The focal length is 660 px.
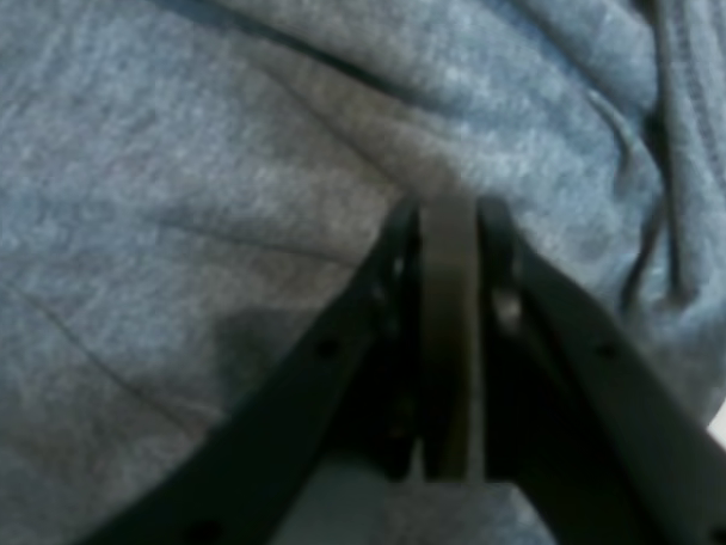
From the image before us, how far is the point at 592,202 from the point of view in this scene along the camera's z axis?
0.502 feet

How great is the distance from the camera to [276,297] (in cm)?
16.1

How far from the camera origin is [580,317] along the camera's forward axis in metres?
0.084

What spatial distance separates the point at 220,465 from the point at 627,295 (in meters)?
0.119

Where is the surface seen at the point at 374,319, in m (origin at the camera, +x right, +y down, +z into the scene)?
(0.002, 0.006, 0.089)

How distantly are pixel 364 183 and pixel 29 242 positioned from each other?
76mm

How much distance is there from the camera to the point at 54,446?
6.48 inches

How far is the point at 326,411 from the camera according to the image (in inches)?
2.90

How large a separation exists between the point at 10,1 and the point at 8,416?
0.302 ft

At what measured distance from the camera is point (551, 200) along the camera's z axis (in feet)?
0.500

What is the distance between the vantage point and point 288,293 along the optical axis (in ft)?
0.527

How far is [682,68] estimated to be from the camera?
0.472ft

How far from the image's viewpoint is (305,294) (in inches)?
6.33

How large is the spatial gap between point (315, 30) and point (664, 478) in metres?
0.120

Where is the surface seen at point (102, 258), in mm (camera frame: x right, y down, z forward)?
(-59, -3, 161)

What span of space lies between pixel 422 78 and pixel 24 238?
0.096m

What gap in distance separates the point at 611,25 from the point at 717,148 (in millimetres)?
37

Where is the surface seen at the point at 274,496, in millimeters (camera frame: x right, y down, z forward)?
(-8, 21, 63)
